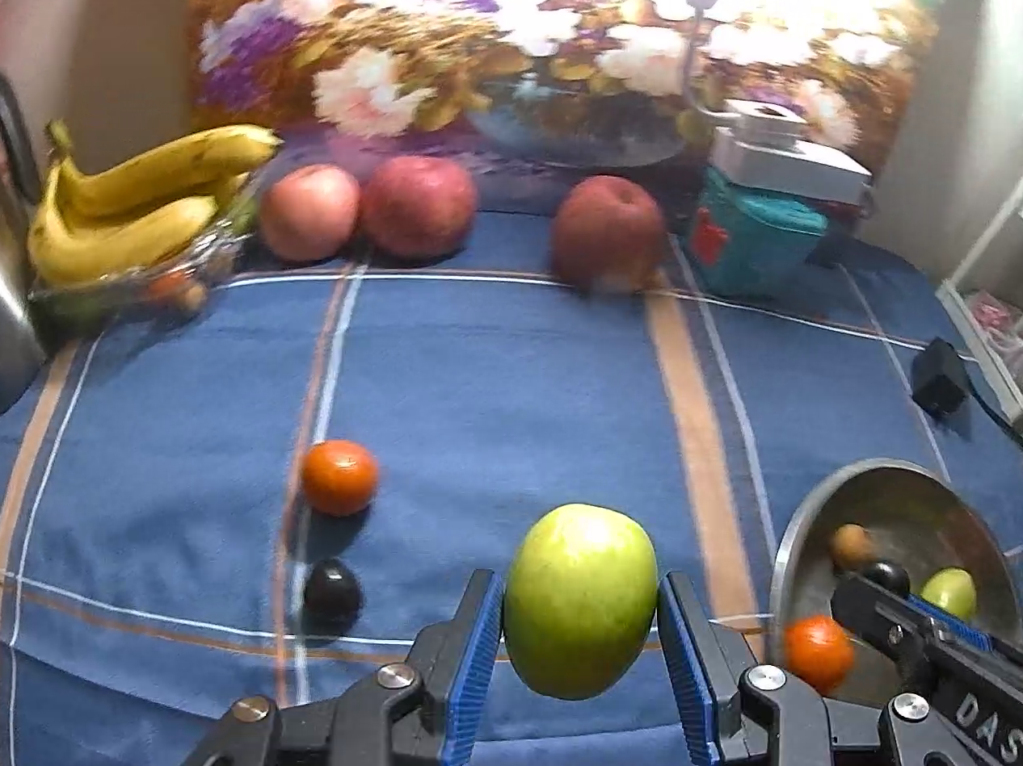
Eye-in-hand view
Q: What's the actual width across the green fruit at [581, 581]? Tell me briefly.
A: Approximately 3.6 cm.
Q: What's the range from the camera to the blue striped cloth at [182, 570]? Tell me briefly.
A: Roughly 17.8 cm.
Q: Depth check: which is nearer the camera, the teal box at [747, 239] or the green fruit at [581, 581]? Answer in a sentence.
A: I'd say the green fruit.
